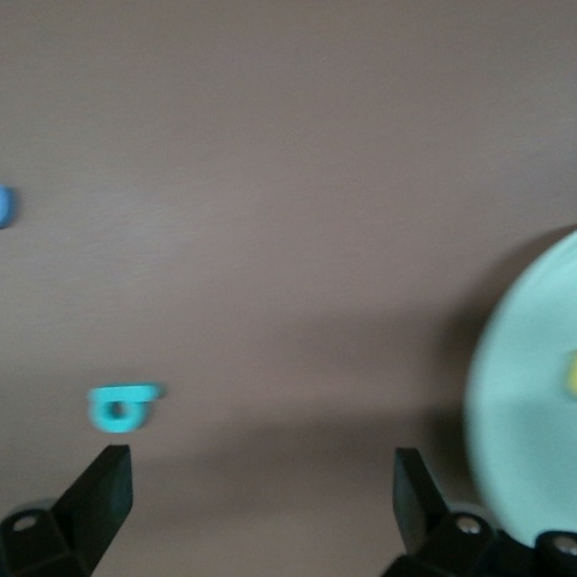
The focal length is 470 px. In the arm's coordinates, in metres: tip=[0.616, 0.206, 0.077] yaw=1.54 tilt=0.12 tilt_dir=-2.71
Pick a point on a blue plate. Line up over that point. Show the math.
Blue plate: at (573, 399)
Spot straight below the gripper: (284, 402)
Gap right in the image ≈ 0.149 m
Gap up in the image ≈ 0.001 m
Image right, in the arm's axes = (cos(yaw), sin(yaw)) = (cos(1.54), sin(1.54)) = (0.031, 1.000)
Image up, in the arm's axes = (-sin(yaw), cos(yaw)) = (-1.000, 0.031)
Move = gap right * image right + gap up * image up = 0.149 * (0.031, 1.000) + 0.001 * (-1.000, 0.031) = (0.004, 0.149) m
New position = tip + move = (0.616, 0.206) + (0.004, 0.149) = (0.620, 0.355) m
Length of the move = sqrt(0.004^2 + 0.149^2) = 0.149 m
Lined up already (within 0.02 m)? 0.149 >= 0.02, so no
